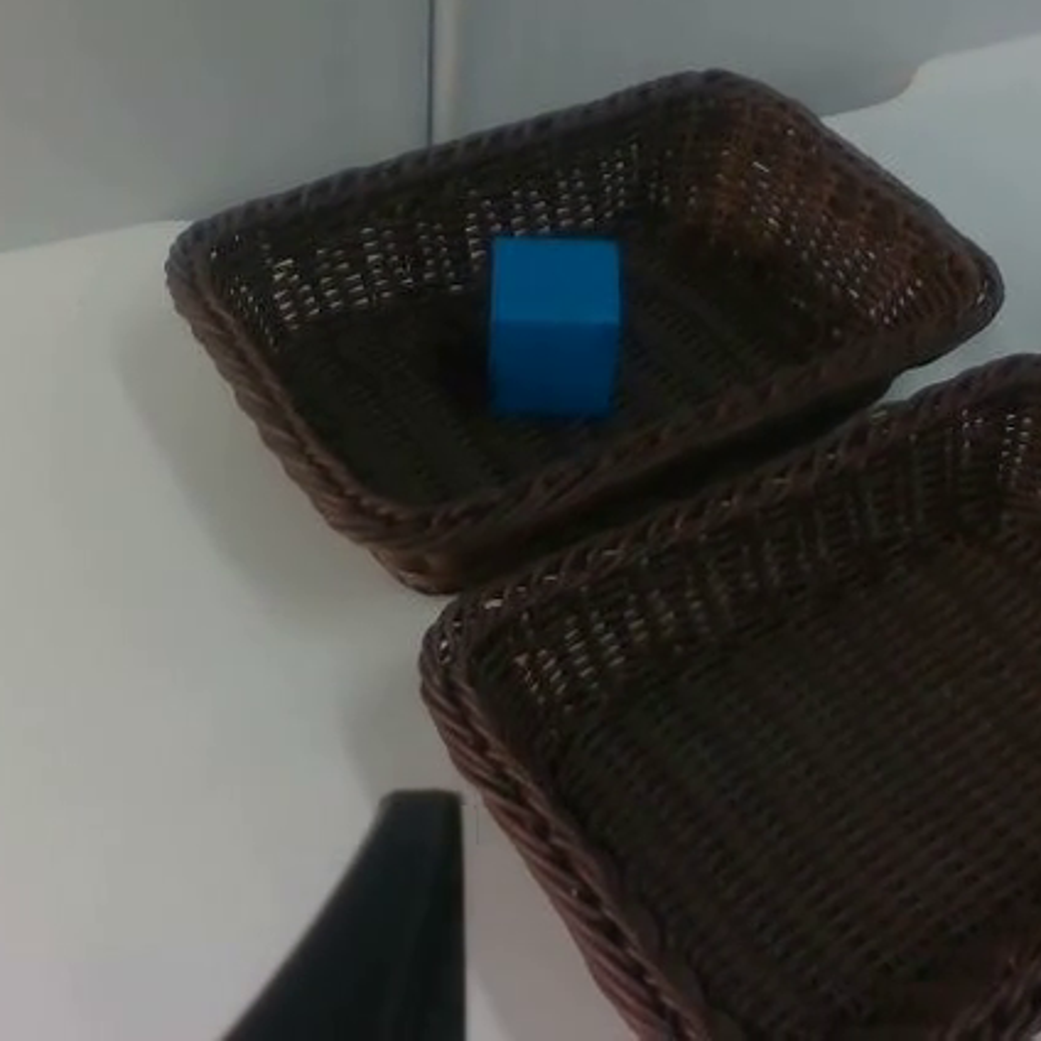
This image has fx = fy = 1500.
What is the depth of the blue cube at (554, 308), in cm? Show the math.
Physical size ≈ 6.9 cm
Edge pixels: (554, 239), (554, 416)
Size in pixels = 416 − 239 = 177 px
Distance = focal length × physical size ÷ size in pixels = 1500 × 6.9 ÷ 177 = 58.5 cm
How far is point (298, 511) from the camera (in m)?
0.580
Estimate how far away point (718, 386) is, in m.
0.615
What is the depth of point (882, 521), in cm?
54.8
